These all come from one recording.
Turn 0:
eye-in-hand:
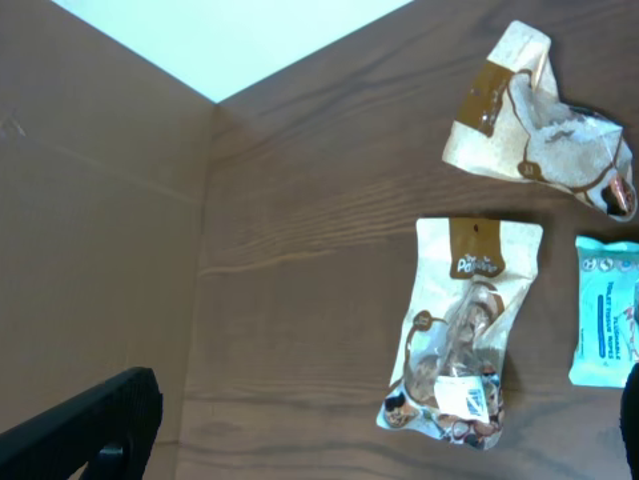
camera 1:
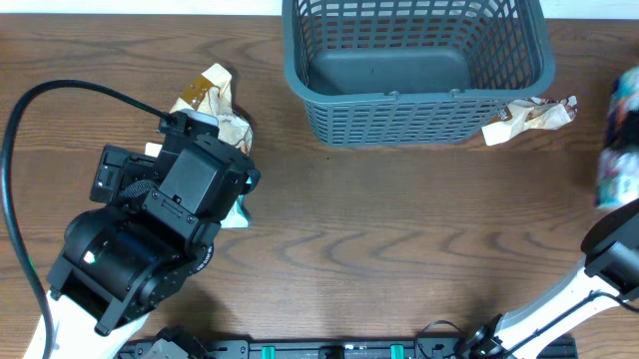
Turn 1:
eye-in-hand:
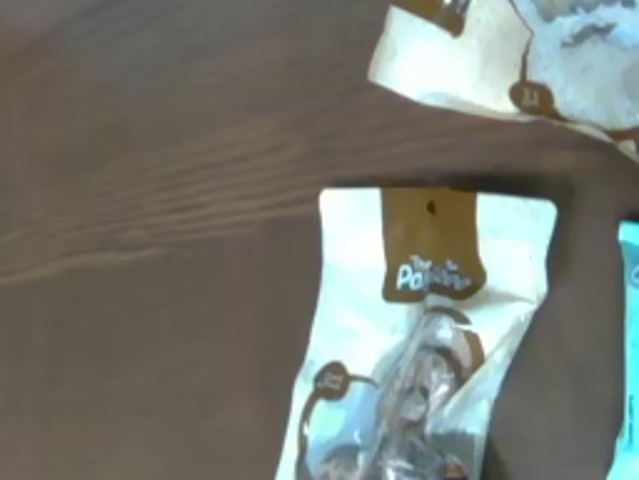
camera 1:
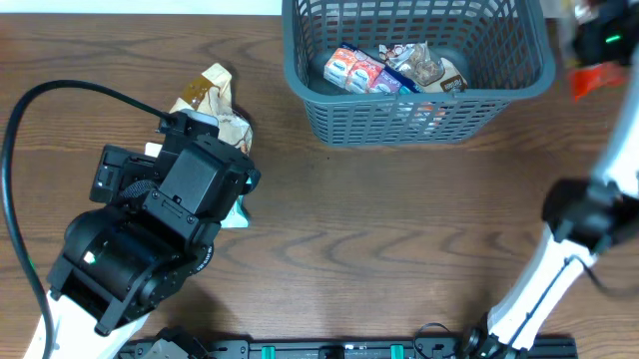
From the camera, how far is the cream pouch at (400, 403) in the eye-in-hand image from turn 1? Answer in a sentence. Its depth is about 42.9 cm.
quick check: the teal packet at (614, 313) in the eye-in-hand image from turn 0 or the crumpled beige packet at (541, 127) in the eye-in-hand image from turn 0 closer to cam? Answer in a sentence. The teal packet is closer to the camera.
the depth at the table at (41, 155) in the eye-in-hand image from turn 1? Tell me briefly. Estimated at 64.5 cm.
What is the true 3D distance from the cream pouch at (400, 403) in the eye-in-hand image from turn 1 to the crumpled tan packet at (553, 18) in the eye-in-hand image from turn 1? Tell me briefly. Roughly 20.8 cm in a straight line.
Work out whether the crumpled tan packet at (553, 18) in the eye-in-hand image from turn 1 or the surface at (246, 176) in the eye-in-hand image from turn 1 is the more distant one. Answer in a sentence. The surface at (246, 176) in the eye-in-hand image from turn 1, it's more distant.
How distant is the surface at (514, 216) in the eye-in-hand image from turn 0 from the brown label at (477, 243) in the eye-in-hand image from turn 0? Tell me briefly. 5.0 cm or so.
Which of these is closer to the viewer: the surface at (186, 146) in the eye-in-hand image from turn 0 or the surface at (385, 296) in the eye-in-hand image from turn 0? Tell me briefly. the surface at (385, 296) in the eye-in-hand image from turn 0
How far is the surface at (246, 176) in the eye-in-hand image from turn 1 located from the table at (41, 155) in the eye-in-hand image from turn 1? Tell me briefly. ~20.6 cm
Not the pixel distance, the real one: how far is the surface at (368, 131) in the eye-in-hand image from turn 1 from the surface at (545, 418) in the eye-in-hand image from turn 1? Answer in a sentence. I'd say 19.9 cm.
